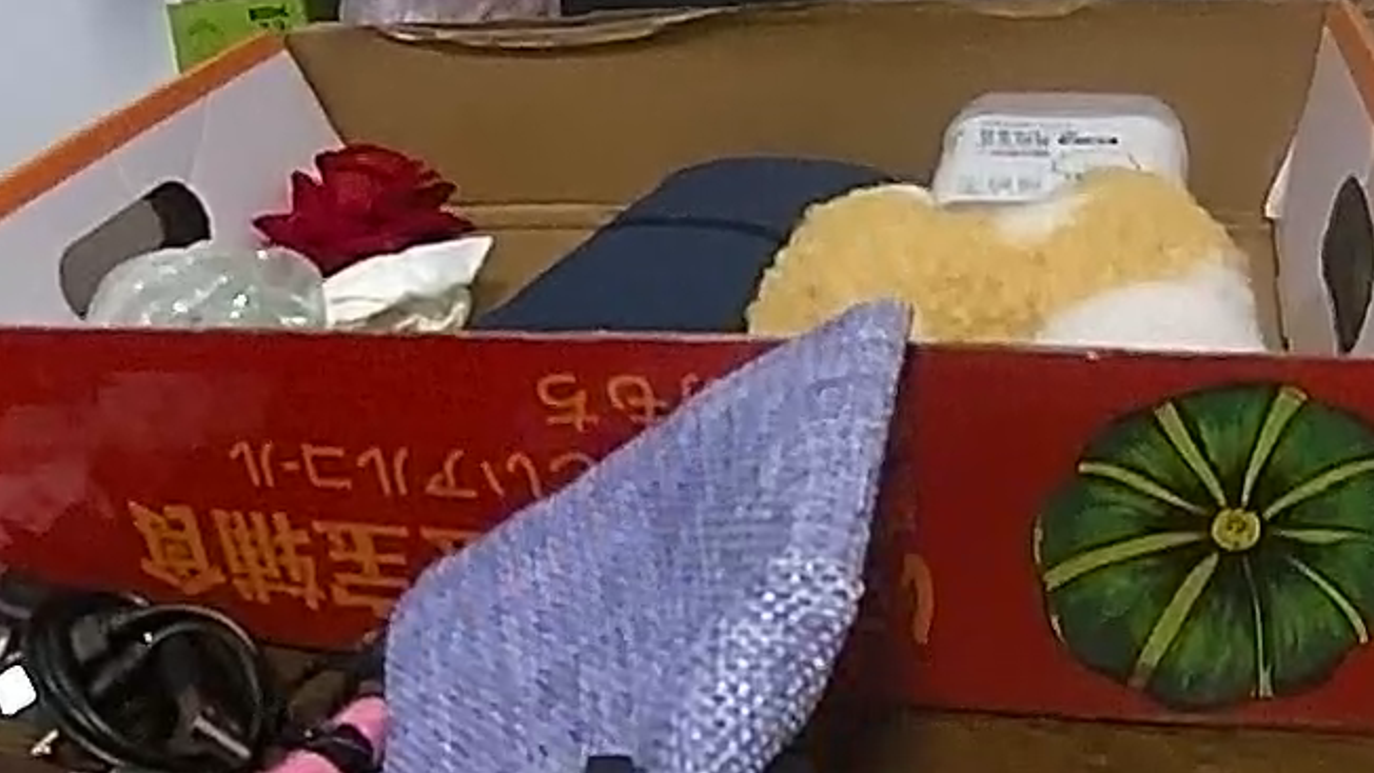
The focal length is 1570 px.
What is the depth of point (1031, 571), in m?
0.240
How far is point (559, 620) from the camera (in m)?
0.169
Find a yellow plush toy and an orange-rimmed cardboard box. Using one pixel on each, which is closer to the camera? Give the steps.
Yellow plush toy: at (1117, 258), depth ~ 28.8 cm
Orange-rimmed cardboard box: at (1071, 496), depth ~ 23.1 cm
Depths: 23.1 < 28.8
Answer: orange-rimmed cardboard box
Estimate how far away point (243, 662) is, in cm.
27.4
